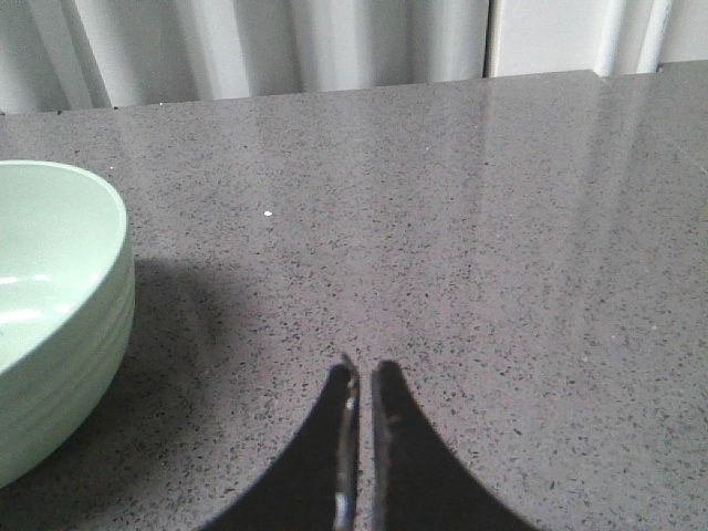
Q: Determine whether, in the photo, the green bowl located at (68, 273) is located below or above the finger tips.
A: Above
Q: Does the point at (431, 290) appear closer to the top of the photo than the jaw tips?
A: Yes
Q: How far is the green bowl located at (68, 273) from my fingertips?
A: About 0.264 meters
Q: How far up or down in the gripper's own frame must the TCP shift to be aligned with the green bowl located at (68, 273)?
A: Down: 0.052 meters
